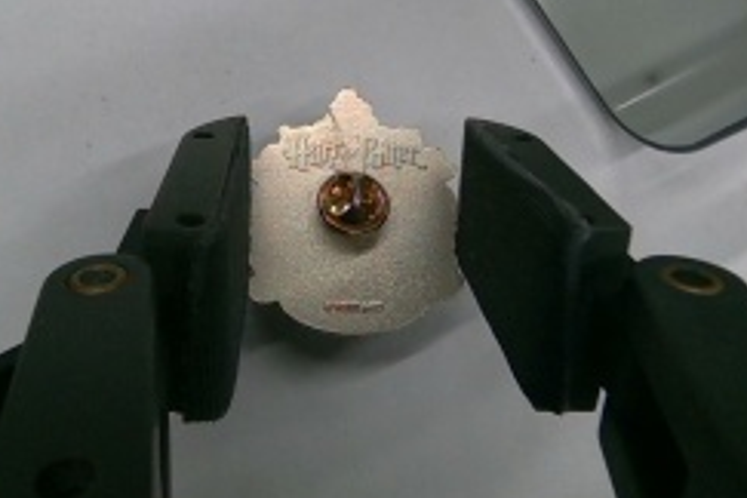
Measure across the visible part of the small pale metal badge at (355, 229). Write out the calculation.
True size ≈ 3.5 cm
Opposite edges: (355, 93), (355, 333)
Apparent size = 333 - 93 = 240 px
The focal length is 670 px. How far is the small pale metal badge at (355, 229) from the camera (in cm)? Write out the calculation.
Depth = focal length × true size / apparent size = 670 × 3.5 / 240 = 9.8 cm
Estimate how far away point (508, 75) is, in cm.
13.0
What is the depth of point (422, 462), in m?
0.109
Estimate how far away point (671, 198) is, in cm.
12.4
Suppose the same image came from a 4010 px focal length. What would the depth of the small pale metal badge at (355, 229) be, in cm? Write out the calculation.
Depth = focal length × true size / apparent size = 4010 × 3.5 / 240 = 58.5 cm
